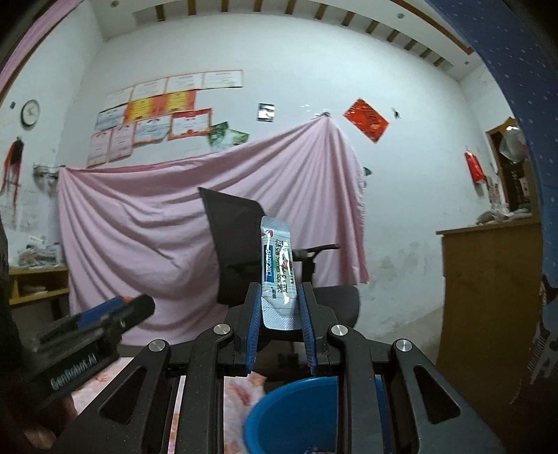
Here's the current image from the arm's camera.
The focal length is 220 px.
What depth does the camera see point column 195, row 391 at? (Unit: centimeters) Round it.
about 5 centimeters
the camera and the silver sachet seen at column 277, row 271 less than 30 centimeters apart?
yes
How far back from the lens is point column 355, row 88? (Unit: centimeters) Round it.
about 142 centimeters
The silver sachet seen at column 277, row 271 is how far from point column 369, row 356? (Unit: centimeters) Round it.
about 8 centimeters
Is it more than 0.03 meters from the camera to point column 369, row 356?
yes
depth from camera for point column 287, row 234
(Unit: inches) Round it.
about 6 inches
